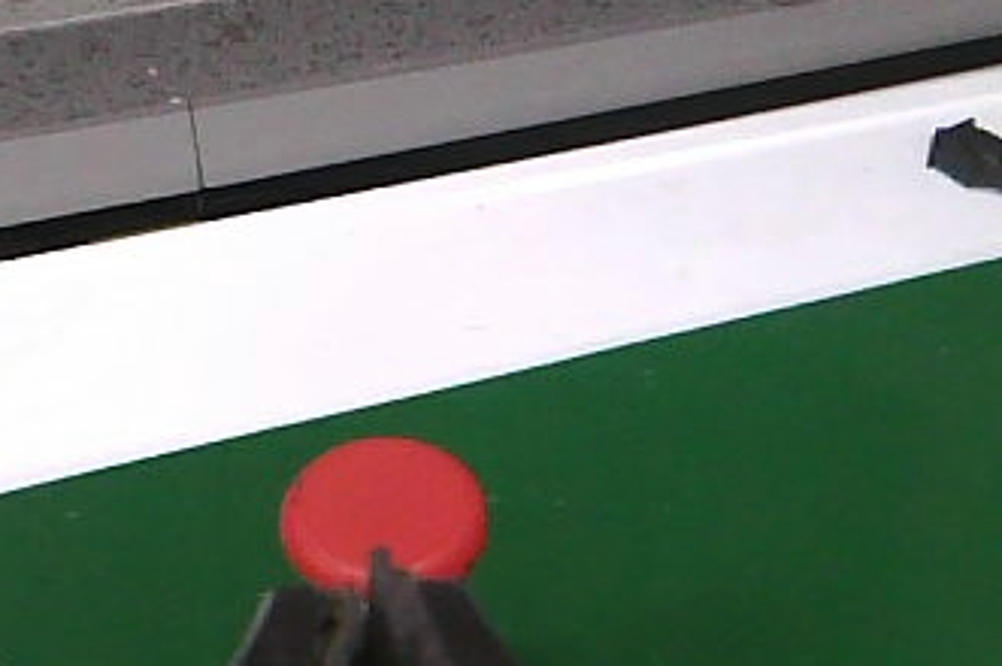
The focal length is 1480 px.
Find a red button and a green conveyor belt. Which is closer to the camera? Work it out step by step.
Red button: at (398, 494), depth ≈ 23.0 cm
Green conveyor belt: at (870, 558), depth ≈ 35.0 cm
Compare the depths: 23.0 < 35.0
Answer: red button
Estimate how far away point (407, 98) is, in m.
0.570
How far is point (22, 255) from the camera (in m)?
0.573
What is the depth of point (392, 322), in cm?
52.5
